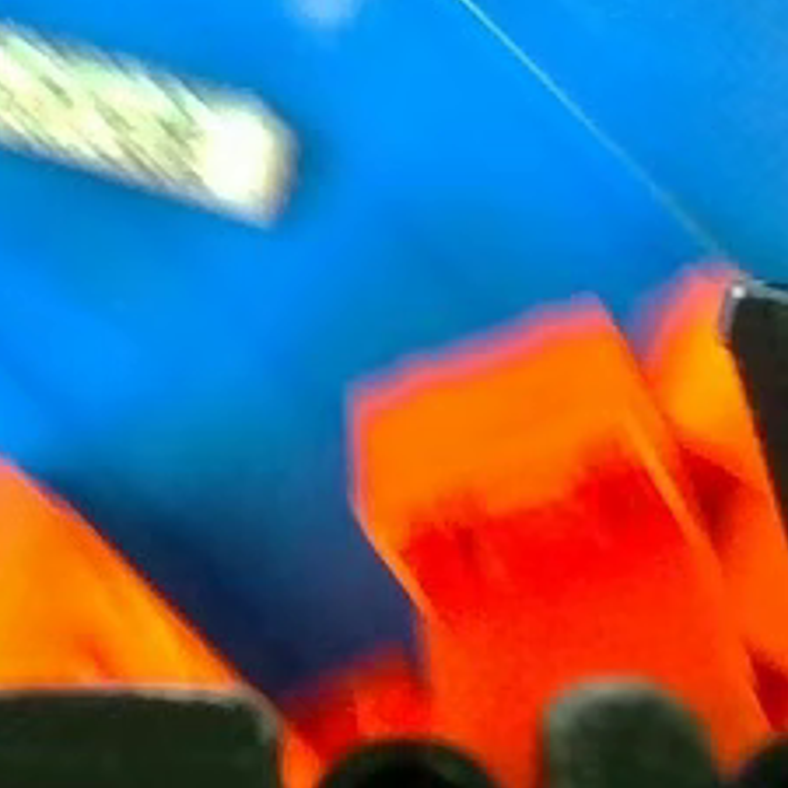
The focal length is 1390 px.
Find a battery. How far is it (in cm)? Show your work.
Position in the image: (89, 110)
Opposite edges: (73, 169), (108, 51)
Span in the image = √((108 - 73)² + (169 - 51)²) = 123 px
Actual span ≈ 1.6 cm
Distance = focal length · actual span / span in the image = 1390 · 1.6 / 123 = 18.1 cm
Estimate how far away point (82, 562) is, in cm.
13.7
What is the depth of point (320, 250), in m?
0.172
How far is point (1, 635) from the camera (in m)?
0.131
